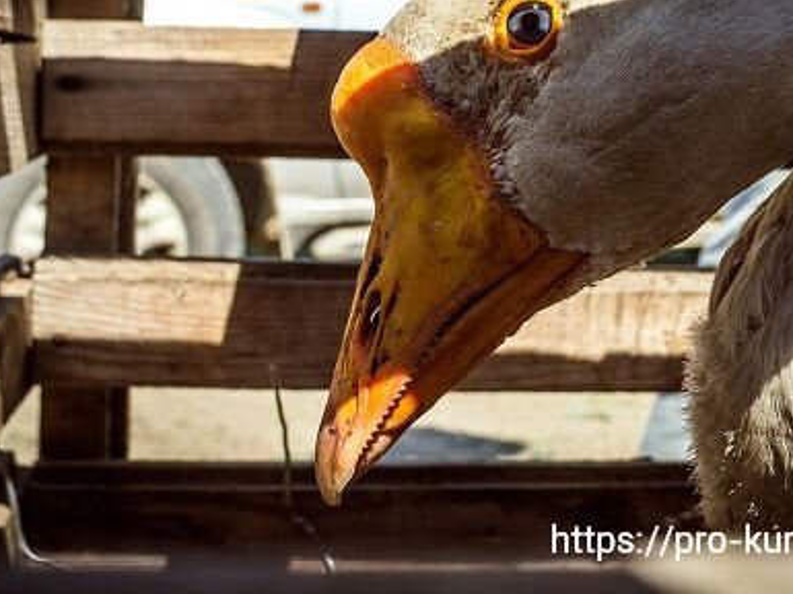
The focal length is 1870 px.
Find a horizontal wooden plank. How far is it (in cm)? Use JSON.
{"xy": [312, 320], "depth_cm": 129.6}
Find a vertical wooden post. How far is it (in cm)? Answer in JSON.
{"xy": [89, 219], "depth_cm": 133.8}
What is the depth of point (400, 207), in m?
0.974
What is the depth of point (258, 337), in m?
1.295
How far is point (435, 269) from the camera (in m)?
0.964
